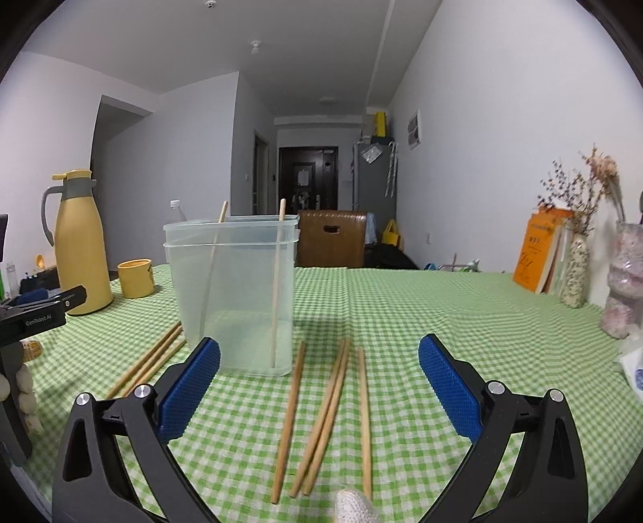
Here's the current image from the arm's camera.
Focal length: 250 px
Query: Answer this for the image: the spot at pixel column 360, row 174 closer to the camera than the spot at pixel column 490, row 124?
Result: no
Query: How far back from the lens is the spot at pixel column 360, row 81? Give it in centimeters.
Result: approx. 260.1 cm
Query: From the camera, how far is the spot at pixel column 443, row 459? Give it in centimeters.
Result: approx. 14.0 cm
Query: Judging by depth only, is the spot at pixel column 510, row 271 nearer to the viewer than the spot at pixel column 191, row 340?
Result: no
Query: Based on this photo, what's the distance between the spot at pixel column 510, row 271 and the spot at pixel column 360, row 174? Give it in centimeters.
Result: approx. 245.2 cm
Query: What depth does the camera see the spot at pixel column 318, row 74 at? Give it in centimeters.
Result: approx. 248.0 cm
